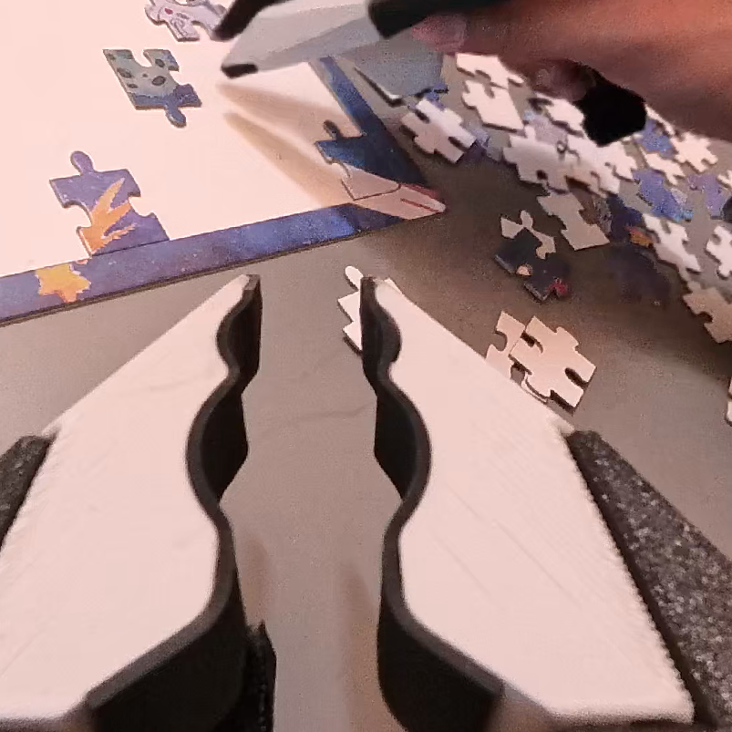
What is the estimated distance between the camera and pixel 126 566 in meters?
0.075

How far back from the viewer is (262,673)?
0.581 ft

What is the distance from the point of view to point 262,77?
0.304m

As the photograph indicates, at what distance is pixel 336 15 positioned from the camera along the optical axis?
239mm

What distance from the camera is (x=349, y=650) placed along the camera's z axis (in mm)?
191

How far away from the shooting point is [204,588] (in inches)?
2.87
